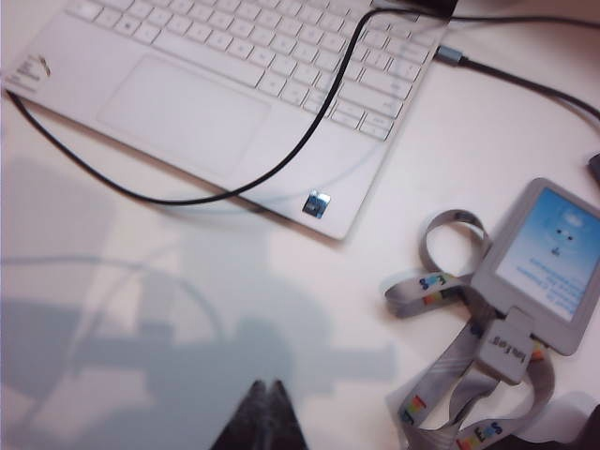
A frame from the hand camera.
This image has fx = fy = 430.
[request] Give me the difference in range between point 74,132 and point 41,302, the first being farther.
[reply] 4.7 centimetres
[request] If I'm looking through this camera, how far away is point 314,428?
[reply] 24.8 centimetres
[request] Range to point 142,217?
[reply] 29.8 centimetres
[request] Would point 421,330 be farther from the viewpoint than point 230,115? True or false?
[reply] False
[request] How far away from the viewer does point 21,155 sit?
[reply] 31.7 centimetres
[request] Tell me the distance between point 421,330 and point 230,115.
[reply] 20.3 centimetres
